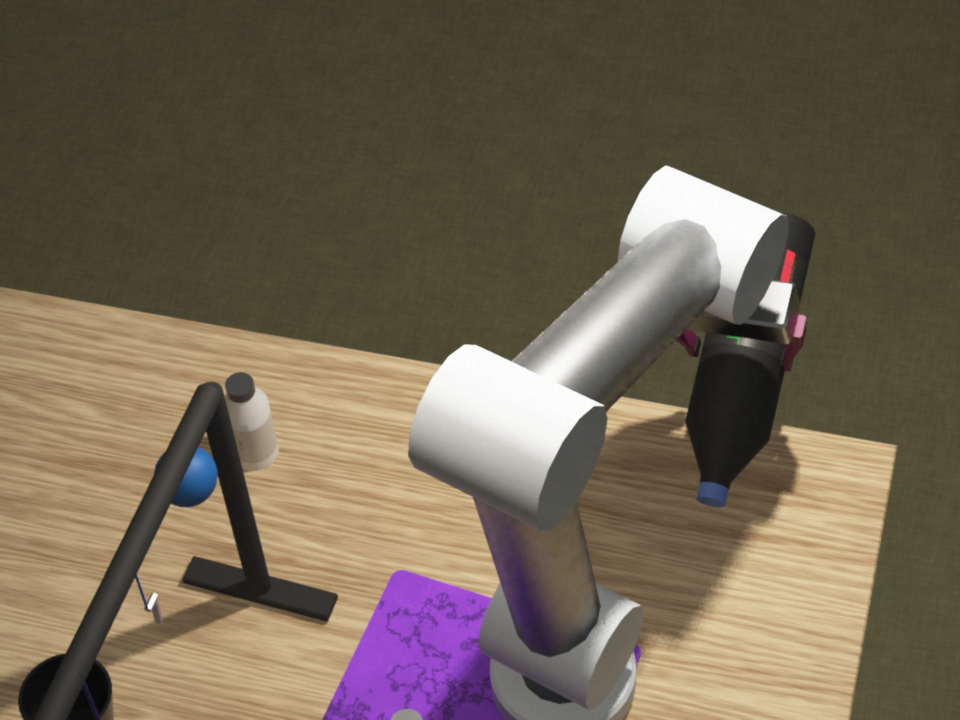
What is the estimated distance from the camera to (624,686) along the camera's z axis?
2.134 meters

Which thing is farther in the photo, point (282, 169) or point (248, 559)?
point (282, 169)

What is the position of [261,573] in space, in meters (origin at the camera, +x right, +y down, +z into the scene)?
(-0.220, 0.215, 2.216)

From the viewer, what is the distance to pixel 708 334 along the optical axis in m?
2.263

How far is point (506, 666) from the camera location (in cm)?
215.4

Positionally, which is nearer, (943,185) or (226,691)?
(226,691)

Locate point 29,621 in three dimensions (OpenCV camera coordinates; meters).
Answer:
(-0.462, 0.268, 2.255)

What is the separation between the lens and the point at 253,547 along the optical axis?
7.134 feet

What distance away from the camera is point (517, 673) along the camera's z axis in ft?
7.049

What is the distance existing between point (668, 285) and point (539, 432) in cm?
26.8

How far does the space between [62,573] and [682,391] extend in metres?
1.215

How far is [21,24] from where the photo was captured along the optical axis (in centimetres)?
377.2

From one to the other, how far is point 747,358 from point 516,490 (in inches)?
23.65

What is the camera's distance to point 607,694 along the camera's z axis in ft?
6.912

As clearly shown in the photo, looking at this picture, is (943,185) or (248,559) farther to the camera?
(943,185)

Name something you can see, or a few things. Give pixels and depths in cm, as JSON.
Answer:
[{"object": "bottle", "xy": [251, 422], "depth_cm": 228.3}]

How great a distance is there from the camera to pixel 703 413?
2.216 metres

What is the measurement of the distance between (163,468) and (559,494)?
395 mm
